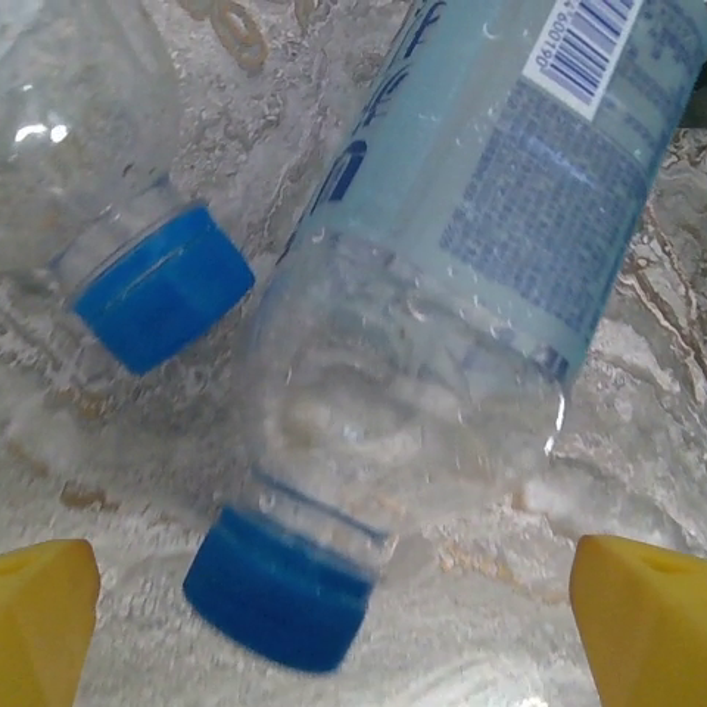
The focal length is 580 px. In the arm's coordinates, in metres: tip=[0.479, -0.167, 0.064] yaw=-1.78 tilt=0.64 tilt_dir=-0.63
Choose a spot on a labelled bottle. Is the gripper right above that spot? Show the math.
Labelled bottle: at (494, 221)
Spot straight below the gripper: (329, 569)
Offset right in the image ≈ 0.023 m
Offset up in the image ≈ 0.056 m
Image right, in the arm's axes = (cos(yaw), sin(yaw)) = (cos(-1.78), sin(-1.78)) = (-0.208, -0.978)
Image up, in the arm's axes = (-sin(yaw), cos(yaw)) = (0.978, -0.208)
Move = offset right * image right + offset up * image up = 0.023 * (-0.208, -0.978) + 0.056 * (0.978, -0.208) = (0.050, -0.034) m
New position = tip + move = (0.479, -0.167) + (0.050, -0.034) = (0.529, -0.201) m
Length of the move = sqrt(0.050^2 + (-0.034)^2) = 0.060 m
Lined up (within 0.02 m)? 0.060 >= 0.02, so no
